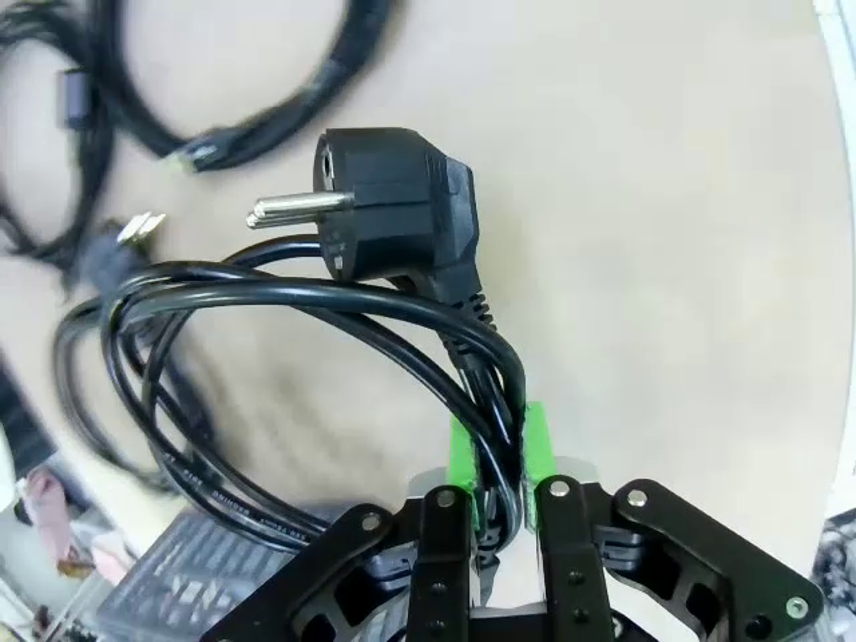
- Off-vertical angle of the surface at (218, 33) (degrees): 90°
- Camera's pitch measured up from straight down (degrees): 27°
